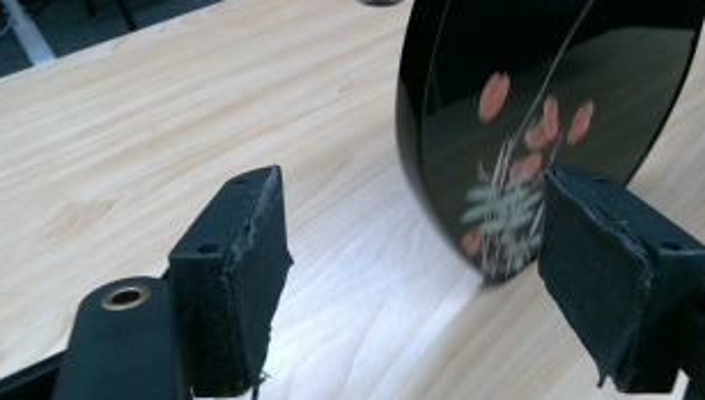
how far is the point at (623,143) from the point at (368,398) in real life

0.180 m

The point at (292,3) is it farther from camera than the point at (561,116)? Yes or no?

yes

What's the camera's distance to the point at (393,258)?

0.270 m

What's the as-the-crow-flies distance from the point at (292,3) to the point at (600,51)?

0.330 m

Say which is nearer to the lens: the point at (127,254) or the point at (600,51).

the point at (600,51)

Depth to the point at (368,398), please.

0.218 m

